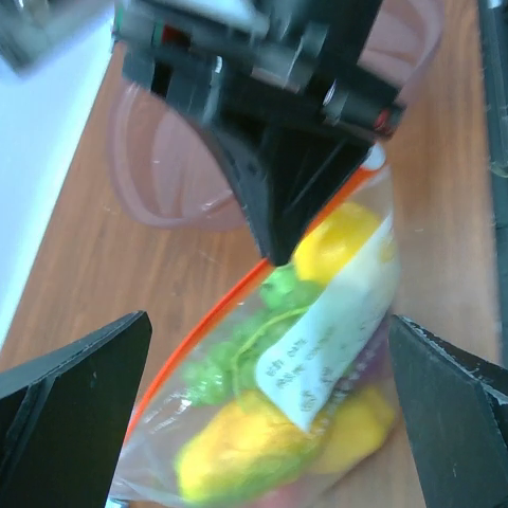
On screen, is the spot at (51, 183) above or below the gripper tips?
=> In the image, the spot at (51, 183) is above the gripper tips.
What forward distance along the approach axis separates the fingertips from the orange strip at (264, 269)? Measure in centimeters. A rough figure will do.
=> 6 centimeters.
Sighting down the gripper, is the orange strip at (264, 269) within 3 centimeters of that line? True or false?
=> false
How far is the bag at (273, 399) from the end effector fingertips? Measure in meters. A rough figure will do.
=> 0.10 meters, roughly.
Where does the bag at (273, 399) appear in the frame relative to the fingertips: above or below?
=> In the frame, the bag at (273, 399) is below the fingertips.
